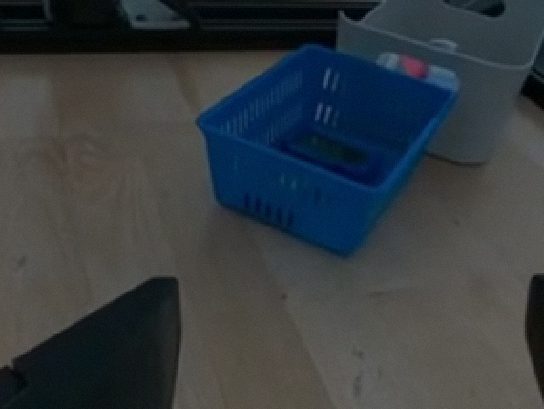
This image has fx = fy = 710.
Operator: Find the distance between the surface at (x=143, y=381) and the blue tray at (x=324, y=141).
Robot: 41.7 centimetres
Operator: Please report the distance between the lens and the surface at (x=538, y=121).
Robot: 57.7 centimetres
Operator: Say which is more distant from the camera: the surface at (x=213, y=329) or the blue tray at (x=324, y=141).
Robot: the blue tray at (x=324, y=141)
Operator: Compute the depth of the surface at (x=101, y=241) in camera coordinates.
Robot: 38.1 centimetres
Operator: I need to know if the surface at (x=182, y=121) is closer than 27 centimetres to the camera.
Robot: no
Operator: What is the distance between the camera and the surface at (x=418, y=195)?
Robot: 45.9 centimetres
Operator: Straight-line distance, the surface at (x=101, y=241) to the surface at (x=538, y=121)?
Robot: 37.8 centimetres
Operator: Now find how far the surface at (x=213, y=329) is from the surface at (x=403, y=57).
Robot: 24.3 centimetres
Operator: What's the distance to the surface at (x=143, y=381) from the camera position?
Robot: 8.8 centimetres
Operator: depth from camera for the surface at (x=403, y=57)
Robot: 48.0 centimetres
